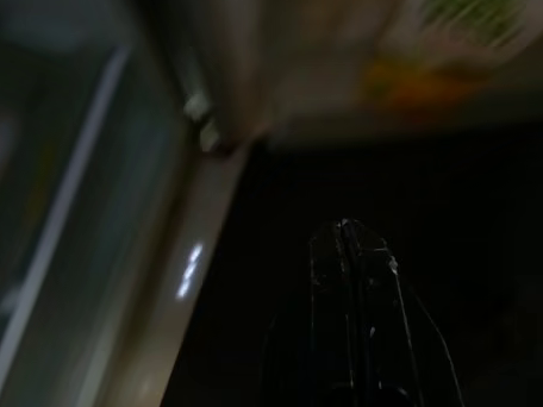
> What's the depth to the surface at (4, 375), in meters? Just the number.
0.374
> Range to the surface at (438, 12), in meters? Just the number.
0.235
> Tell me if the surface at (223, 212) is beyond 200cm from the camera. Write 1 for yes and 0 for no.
0
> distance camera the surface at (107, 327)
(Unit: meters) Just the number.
0.572
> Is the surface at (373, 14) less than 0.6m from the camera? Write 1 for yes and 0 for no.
1
